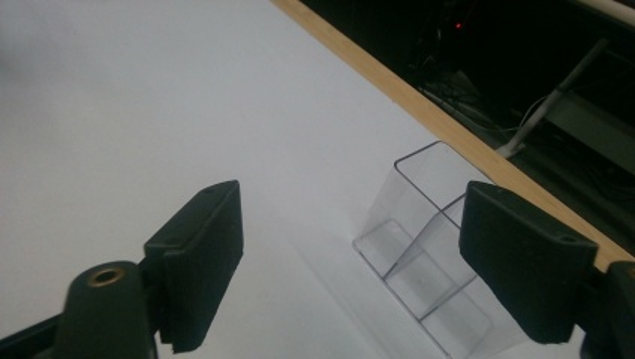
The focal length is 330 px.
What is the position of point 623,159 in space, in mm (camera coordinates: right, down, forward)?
(1302, -84, 1374)

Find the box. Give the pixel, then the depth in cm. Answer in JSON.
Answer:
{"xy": [427, 247], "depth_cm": 21.7}

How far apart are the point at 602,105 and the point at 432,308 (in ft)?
5.478

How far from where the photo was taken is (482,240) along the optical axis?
0.087 meters

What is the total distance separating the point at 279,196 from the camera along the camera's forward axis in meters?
0.308

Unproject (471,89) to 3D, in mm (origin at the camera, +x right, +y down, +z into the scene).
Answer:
(987, -579, 2078)

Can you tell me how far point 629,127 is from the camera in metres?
1.322

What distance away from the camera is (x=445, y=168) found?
0.822 ft

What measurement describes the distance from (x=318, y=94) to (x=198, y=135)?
174 millimetres

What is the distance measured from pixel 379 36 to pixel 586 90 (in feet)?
3.155

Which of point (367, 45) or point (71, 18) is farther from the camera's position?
point (367, 45)

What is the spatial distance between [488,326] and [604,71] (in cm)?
164.6

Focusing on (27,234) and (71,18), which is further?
(71,18)

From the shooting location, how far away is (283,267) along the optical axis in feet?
0.857

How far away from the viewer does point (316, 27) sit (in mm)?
627

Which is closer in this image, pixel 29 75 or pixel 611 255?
pixel 29 75

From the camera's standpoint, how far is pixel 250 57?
1.534 ft

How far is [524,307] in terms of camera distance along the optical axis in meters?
0.074
